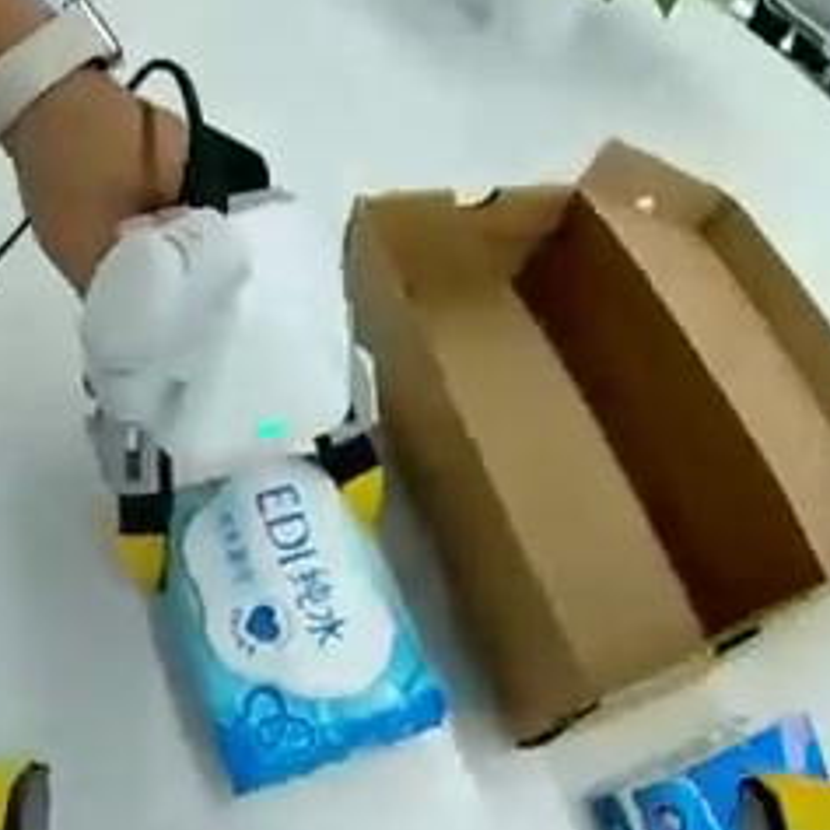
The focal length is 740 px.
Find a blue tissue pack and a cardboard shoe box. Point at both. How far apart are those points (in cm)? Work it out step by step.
Blue tissue pack: pixel (302, 656), depth ≈ 28.7 cm
Cardboard shoe box: pixel (639, 439), depth ≈ 43.4 cm
Difference in the image plane ≈ 21.2 cm
Depth difference = 43.4 - 28.7 = 14.7 cm
Distance = √(difference in the image plane² + depth difference²) = √(21.2² + 14.7²) = 25.8 cm
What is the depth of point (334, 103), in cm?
61.0
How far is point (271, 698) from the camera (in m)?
0.281
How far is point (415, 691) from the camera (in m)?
0.295
